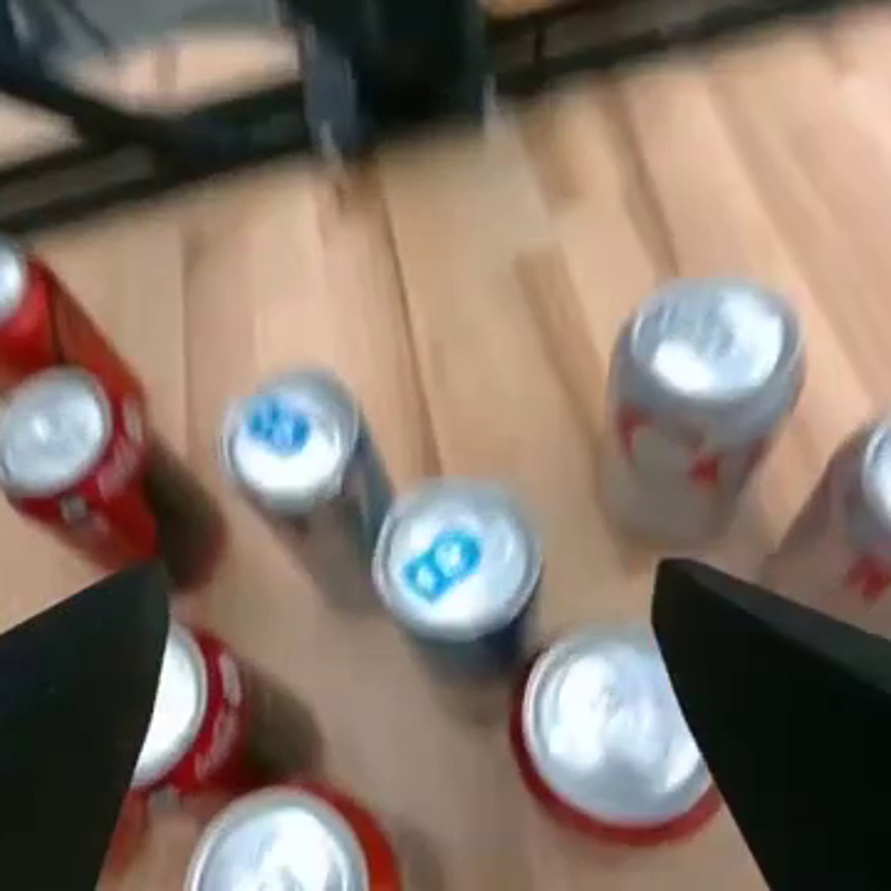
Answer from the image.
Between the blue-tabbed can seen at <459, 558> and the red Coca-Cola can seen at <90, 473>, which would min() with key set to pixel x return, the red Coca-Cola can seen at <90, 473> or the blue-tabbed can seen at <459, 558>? The red Coca-Cola can.
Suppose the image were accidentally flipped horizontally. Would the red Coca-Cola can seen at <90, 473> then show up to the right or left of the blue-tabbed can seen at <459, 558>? Right.
